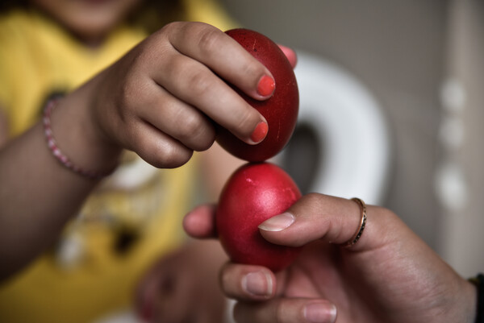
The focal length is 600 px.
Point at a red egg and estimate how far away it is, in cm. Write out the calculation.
Location: (267, 108)
Edges: (264, 159), (269, 39)
Span in pixels = √((269 − 264)² + (159 − 39)²) = 120 px
Actual span ≈ 4.7 cm
Depth = focal length × actual span / span in pixels = 600 × 4.7 / 120 = 23.5 cm
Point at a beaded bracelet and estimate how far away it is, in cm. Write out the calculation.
Location: (60, 152)
Edges: (43, 109), (91, 179)
Span in pixels = √((91 − 43)² + (179 − 109)²) = 85 px
Actual span ≈ 3.9 cm
Depth = focal length × actual span / span in pixels = 600 × 3.9 / 85 = 27.5 cm
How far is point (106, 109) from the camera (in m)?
0.247
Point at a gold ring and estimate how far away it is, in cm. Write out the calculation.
Location: (361, 223)
Edges: (353, 245), (363, 201)
Span in pixels = √((363 − 353)² + (245 − 201)²) = 45 px
Actual span ≈ 1.9 cm
Depth = focal length × actual span / span in pixels = 600 × 1.9 / 45 = 25.3 cm
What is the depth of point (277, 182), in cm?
24.8
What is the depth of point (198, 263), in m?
0.410
